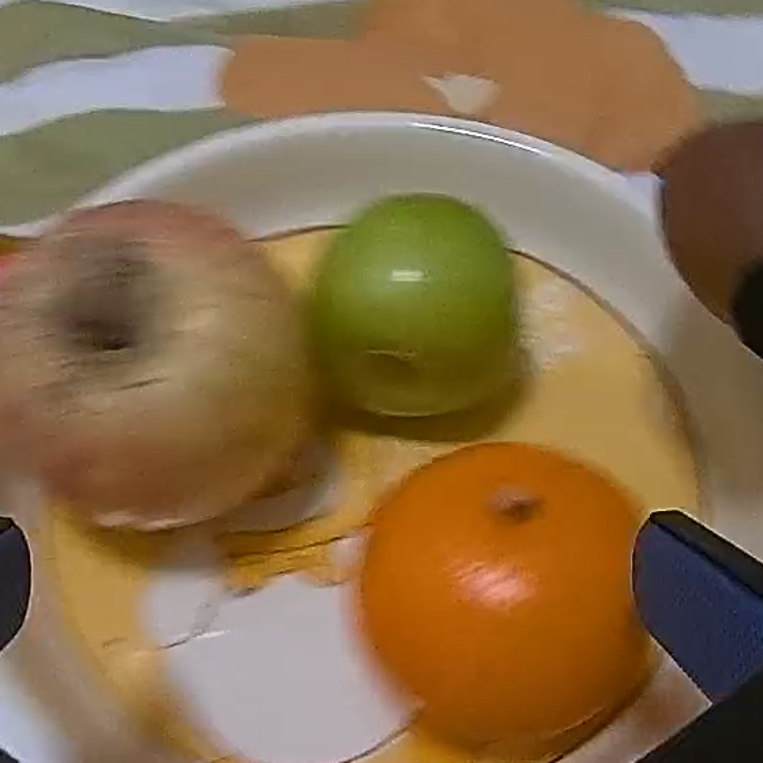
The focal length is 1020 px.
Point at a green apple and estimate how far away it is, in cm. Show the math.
Pixel: (416, 294)
Endpoints: (414, 194), (414, 416)
Size in the image = 416 - 194 = 222 px
Real size ~ 5.2 cm
Distance = focal length * real size / size in the image = 1020 * 5.2 / 222 = 23.9 cm
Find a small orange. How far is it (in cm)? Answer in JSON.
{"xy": [499, 615], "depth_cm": 17.5}
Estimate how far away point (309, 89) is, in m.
0.610
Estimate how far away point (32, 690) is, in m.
0.188
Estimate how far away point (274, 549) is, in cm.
23.3
